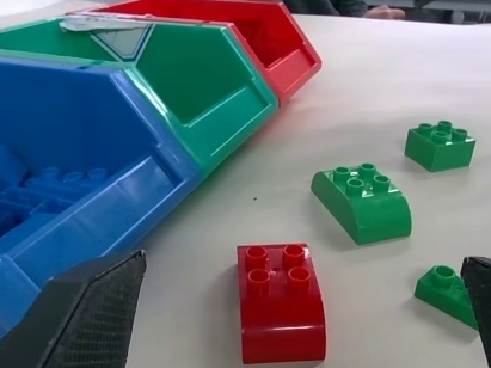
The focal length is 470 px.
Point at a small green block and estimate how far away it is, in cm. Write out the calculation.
Location: (362, 198)
Opposite edges: (340, 222), (389, 181)
Span in the image = sqrt((389 - 340)^2 + (222 - 181)^2) = 64 px
Real span ≈ 3.5 cm
Depth = focal length * real span / span in the image = 470 * 3.5 / 64 = 25.7 cm
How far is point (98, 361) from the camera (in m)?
0.07
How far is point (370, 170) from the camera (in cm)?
26.7
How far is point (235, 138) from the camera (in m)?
0.28
